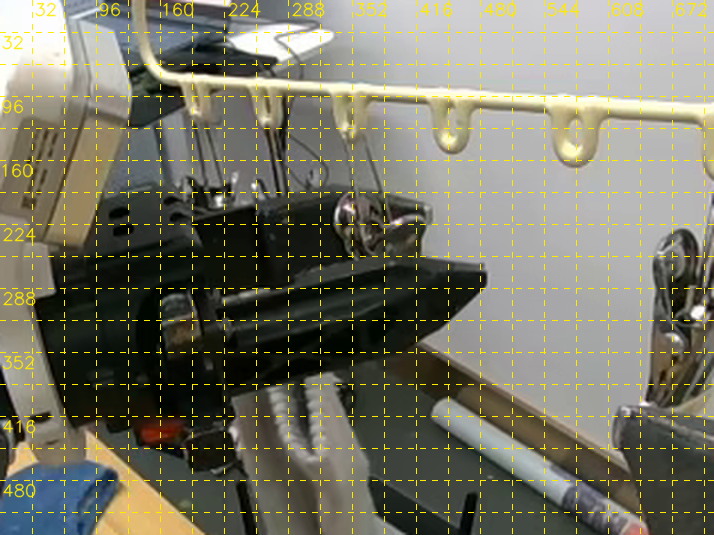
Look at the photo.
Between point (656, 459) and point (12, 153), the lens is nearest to point (656, 459).
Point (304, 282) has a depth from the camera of 0.22 m.
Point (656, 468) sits 0.10 m from the camera.
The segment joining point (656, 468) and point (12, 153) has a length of 0.13 m.
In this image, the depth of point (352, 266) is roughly 0.23 m.
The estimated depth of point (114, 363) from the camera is 0.20 m.
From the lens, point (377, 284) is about 0.23 m away.
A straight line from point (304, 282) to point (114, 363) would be 0.05 m long.
